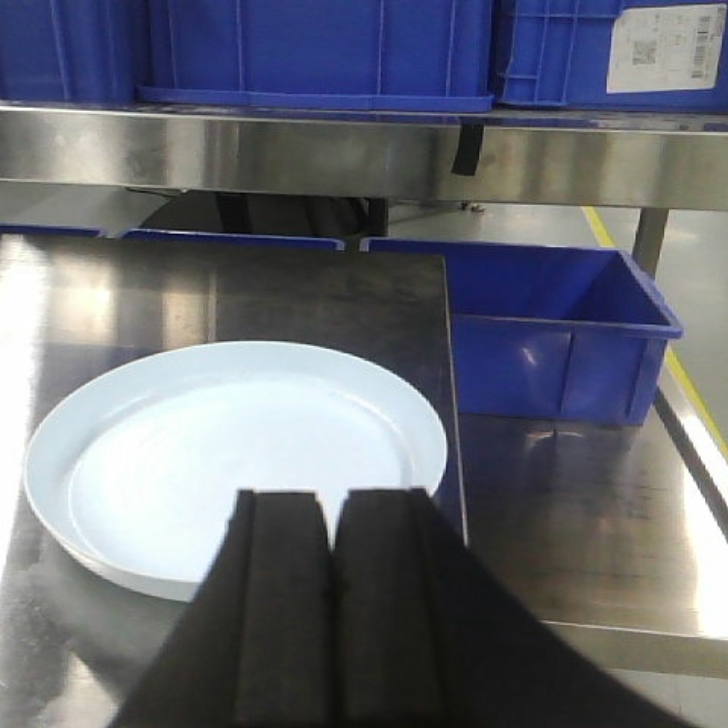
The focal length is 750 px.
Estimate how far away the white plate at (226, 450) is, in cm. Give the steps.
Actual size: about 17.9 cm
Edges: (49, 528), (397, 376)
Size in the image = sqrt((397 - 49)^2 + (528 - 376)^2) = 380 px
Depth = focal length * actual size / size in the image = 750 * 17.9 / 380 = 35.3 cm
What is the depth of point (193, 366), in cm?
40.7
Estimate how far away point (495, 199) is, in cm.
58.7
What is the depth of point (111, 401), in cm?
37.8
